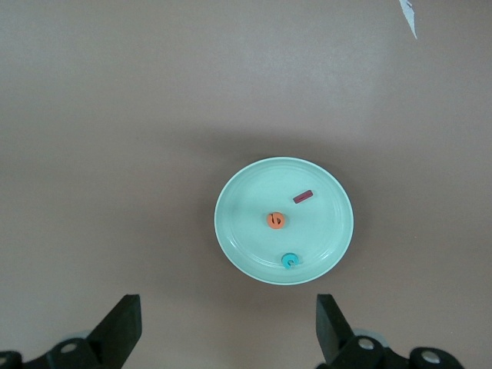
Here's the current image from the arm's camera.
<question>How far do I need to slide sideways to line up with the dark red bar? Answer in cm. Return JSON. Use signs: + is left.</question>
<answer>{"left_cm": -9.6}</answer>
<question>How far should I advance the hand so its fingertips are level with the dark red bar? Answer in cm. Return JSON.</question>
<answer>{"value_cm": 26.5}</answer>
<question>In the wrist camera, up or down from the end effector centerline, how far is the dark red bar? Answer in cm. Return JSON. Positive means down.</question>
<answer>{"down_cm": -3.0}</answer>
